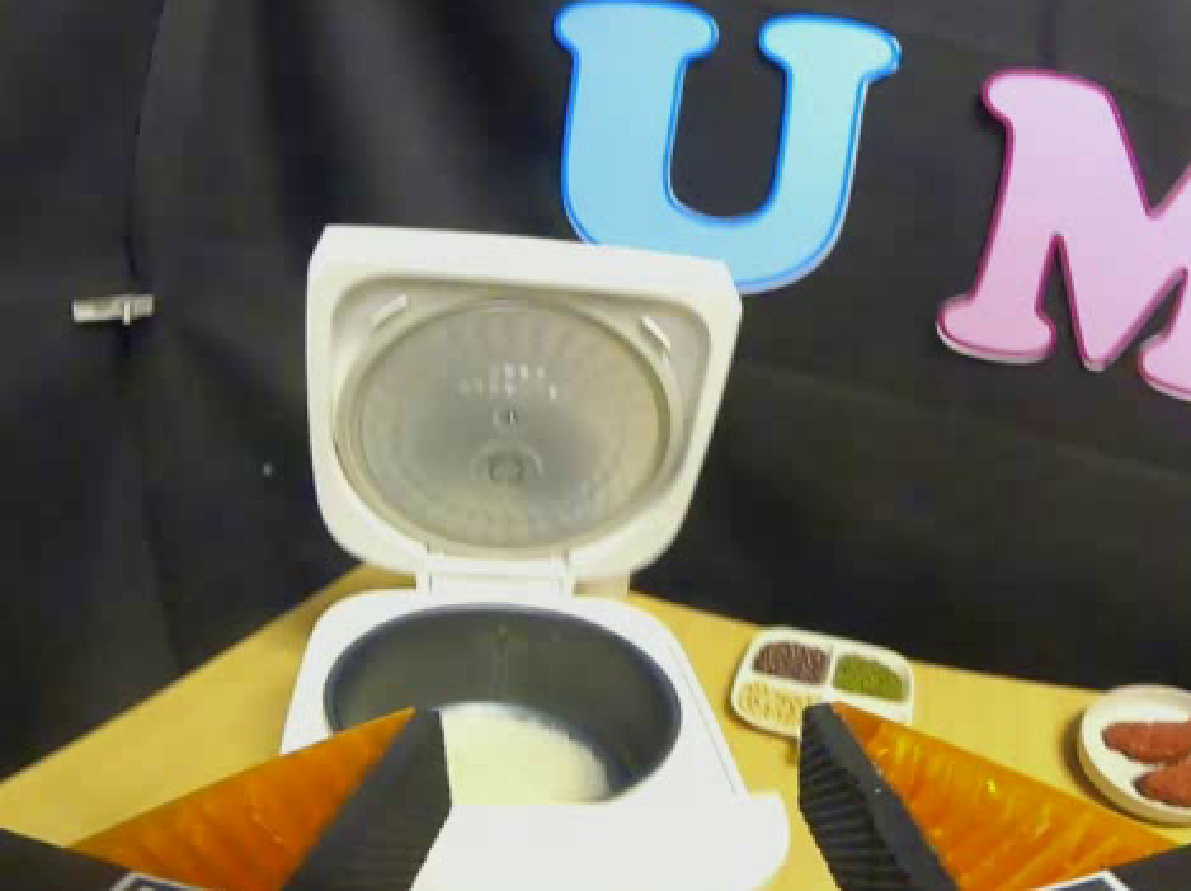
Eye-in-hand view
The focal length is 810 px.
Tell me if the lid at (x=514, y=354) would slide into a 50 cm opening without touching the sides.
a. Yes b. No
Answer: a. Yes
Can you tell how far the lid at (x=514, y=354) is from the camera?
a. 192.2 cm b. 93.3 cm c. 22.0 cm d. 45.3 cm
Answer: d. 45.3 cm
